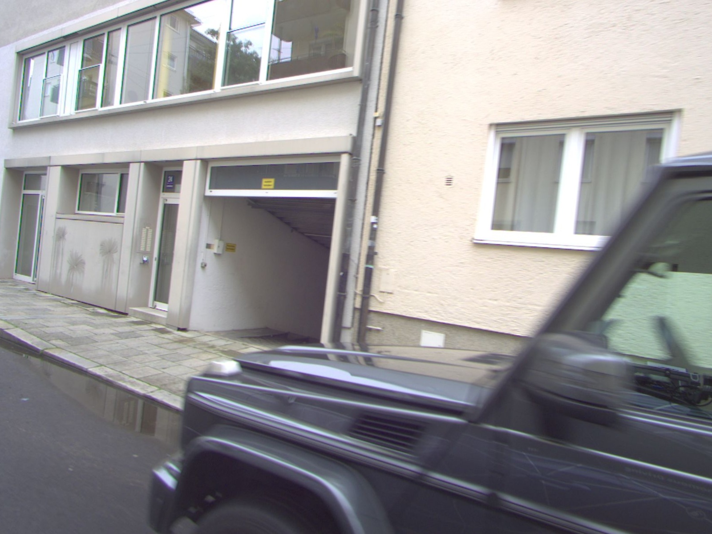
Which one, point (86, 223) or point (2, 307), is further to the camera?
point (86, 223)

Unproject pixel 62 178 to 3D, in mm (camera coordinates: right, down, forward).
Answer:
(-6696, -1931, 10137)

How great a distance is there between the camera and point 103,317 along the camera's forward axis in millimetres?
8001

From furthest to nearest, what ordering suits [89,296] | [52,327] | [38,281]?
1. [38,281]
2. [89,296]
3. [52,327]

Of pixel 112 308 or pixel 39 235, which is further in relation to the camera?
pixel 39 235

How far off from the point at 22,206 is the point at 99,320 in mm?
6641

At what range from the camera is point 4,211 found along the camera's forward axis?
1174 cm

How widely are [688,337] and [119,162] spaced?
32.1 feet

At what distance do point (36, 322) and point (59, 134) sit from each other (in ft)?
18.0

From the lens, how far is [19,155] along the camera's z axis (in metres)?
11.5

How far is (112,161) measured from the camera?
9.03 m

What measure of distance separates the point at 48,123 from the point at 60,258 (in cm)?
327

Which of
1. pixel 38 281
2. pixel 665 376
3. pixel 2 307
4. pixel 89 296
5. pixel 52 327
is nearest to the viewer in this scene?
pixel 665 376

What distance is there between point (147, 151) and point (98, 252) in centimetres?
240

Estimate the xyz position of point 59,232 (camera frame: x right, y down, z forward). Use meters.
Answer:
(-6.65, -0.73, 9.95)

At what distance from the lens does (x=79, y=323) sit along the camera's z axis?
24.0 ft

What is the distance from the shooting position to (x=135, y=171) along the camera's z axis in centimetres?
855

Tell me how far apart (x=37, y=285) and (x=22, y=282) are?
1.54 m

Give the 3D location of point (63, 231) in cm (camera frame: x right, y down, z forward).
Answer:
(-650, -75, 985)

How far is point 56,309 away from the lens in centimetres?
830

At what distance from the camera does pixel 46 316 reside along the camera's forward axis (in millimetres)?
7540

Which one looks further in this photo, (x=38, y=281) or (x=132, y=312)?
(x=38, y=281)

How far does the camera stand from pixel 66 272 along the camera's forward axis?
383 inches
